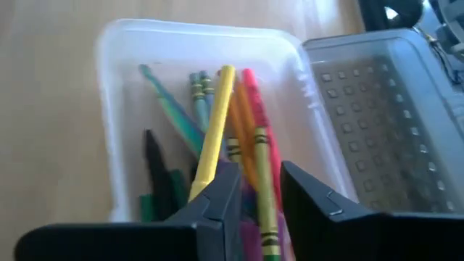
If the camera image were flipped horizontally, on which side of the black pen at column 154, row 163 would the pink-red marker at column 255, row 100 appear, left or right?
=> left
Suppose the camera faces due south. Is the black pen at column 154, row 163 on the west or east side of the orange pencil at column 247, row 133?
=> east
